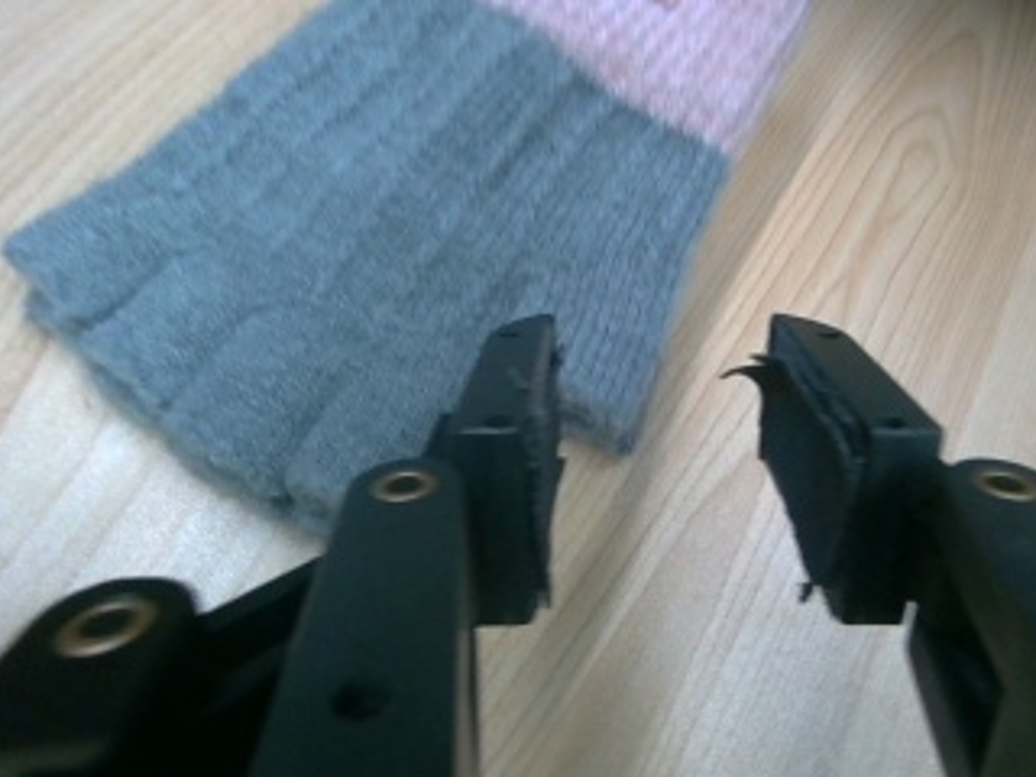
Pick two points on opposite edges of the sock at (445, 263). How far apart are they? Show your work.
Physical size ≈ 13.1 cm
Endpoints: (14, 263), (684, 263)
Size in pixels = 684 - 14 = 670 px
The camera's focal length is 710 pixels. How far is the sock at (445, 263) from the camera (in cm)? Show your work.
Distance from the camera = focal length · physical size / size in pixels = 710 · 13.1 / 670 = 13.9 cm
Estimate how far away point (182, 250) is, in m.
0.128
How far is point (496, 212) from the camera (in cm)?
13.5
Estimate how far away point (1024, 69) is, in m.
0.208
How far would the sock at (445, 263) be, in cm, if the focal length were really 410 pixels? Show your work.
Distance from the camera = focal length · physical size / size in pixels = 410 · 13.1 / 670 = 8.0 cm
